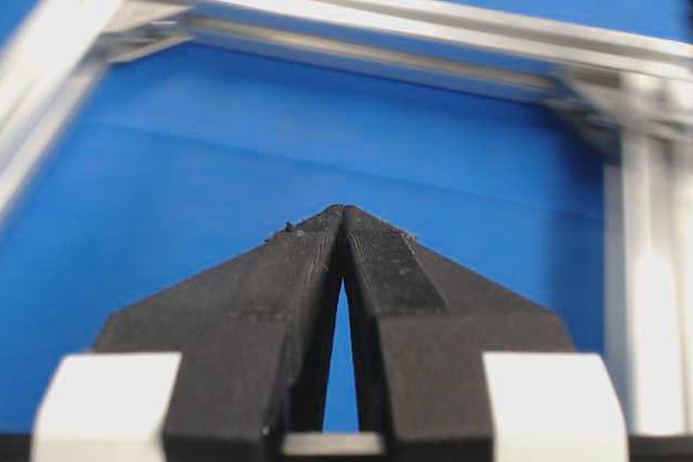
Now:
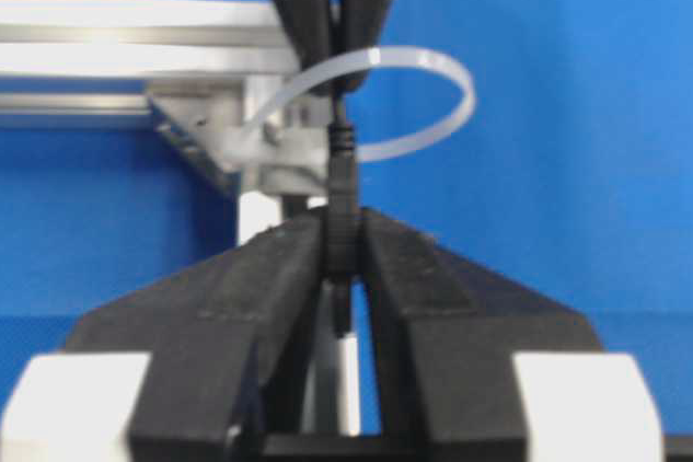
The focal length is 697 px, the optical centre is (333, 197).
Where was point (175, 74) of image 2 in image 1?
[581, 63]
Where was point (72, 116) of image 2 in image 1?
[493, 86]
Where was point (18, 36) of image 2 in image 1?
[474, 29]
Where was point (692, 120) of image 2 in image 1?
out of view
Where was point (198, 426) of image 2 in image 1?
on the gripper
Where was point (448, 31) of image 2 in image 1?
out of view
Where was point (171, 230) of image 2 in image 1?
[556, 164]
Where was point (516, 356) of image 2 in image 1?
on the gripper
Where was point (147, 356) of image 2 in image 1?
on the gripper
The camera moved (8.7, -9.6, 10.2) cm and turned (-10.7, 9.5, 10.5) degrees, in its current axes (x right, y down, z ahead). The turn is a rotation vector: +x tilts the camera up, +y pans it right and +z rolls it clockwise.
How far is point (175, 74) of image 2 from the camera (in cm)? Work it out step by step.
Match in image 1: (581, 63)
Lens distortion: small
With the camera's turn undone = (581, 63) rotated by (10.7, -9.5, -10.5) degrees = (427, -104)
Disparity in x = 427 - 175 = 252 px
Pixels from centre = 427 - 333 = 94 px
Depth = (focal length · move right - pixels from centre · move ahead) / disparity = (697 · 8.7 - 94 · 10.2) / 252 = (6063.9 - 958.8) / 252 = 5105.1 / 252 = 20.3 cm
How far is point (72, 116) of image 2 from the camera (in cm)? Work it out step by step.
Match in image 1: (493, 86)
Lens distortion: small
With the camera's turn undone = (493, 86) rotated by (10.7, -9.5, -10.5) degrees = (345, -67)
Disparity in x = 345 - 72 = 273 px
Pixels from centre = 345 - 333 = 12 px
Depth = (focal length · move right - pixels from centre · move ahead) / disparity = (697 · 8.7 - 12 · 10.2) / 273 = (6063.9 - 122.4) / 273 = 5941.5 / 273 = 21.8 cm
